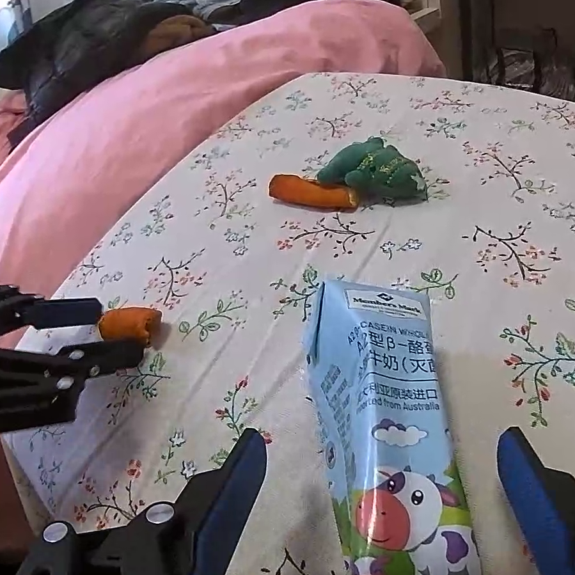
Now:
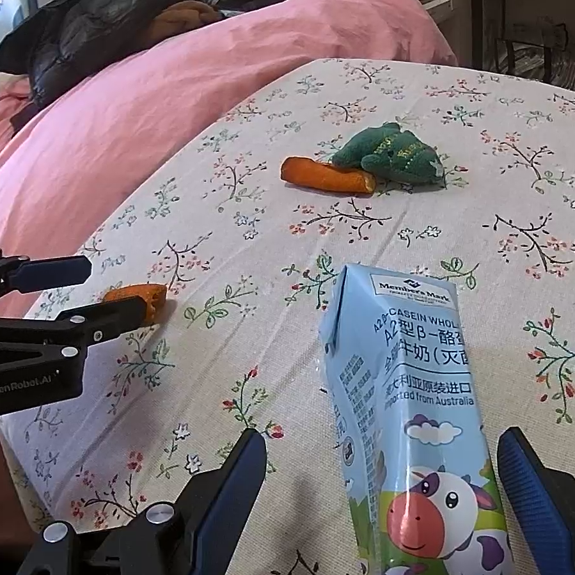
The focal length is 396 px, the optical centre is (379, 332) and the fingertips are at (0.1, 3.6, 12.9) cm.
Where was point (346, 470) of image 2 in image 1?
[329, 472]
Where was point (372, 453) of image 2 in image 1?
[349, 455]
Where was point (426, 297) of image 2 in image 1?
[398, 310]
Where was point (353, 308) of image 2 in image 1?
[330, 322]
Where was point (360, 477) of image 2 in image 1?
[340, 478]
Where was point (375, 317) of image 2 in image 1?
[348, 330]
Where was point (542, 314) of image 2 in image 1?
[519, 321]
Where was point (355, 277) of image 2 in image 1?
[332, 293]
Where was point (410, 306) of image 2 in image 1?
[381, 319]
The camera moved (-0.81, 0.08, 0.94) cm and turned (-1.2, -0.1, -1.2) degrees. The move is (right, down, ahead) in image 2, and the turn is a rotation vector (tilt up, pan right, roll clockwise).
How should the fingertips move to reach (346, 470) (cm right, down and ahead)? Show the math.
Match in image 1: (329, 472)
Lens distortion: too large to triangulate
Estimated depth ~ 13.6 cm
Right of the camera ~ -1.2 cm
Down from the camera ~ 5.0 cm
Offset = (right, down, depth) - fingertips = (-1.2, 5.0, 13.6) - (0.1, 3.6, 12.9) = (-1.3, 1.4, 0.7) cm
Between the fingers? maybe
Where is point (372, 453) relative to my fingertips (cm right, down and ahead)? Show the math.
Match in image 1: (349, 455)
Lens distortion: small
With the camera's turn undone = (349, 455) rotated by (1.2, 0.1, 1.2) degrees = (347, 445)
Shift in x = 347 - 372 = -25 px
Pixels from centre = 347 - 379 = -32 px
Depth = (focal length * move right - pixels from centre * move ahead) / shift = (396 * (-0.81) - (-32) * 0.94) / (-25) = (-320.76 - (-30.08)) / (-25) = -290.68 / (-25) = 11.6 cm
Right of the camera ~ -0.2 cm
Down from the camera ~ 3.7 cm
Offset = (right, down, depth) - fingertips = (-0.2, 3.7, 11.6) - (0.1, 3.6, 12.9) = (-0.3, 0.1, -1.3) cm
Between the fingers? yes
